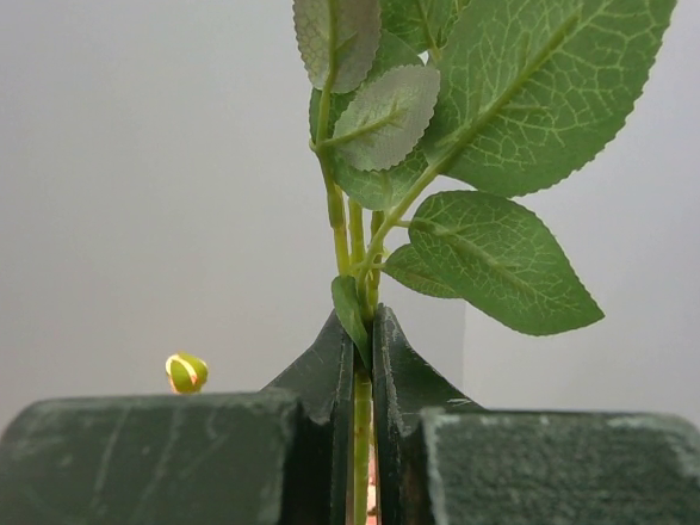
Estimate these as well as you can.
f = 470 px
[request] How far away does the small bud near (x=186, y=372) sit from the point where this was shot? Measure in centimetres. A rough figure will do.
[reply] The camera is 32 cm from the small bud near (x=186, y=372).
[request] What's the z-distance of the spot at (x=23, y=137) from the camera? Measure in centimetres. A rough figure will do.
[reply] About 42 cm.
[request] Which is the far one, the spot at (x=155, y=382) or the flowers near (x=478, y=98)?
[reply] Looks like the spot at (x=155, y=382).
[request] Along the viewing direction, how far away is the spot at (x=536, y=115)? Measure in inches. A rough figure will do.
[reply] 3 in, roughly.
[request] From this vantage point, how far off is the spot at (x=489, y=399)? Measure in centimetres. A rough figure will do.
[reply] Somewhere near 61 cm.
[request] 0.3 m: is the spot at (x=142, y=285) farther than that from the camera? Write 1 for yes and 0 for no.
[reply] 1
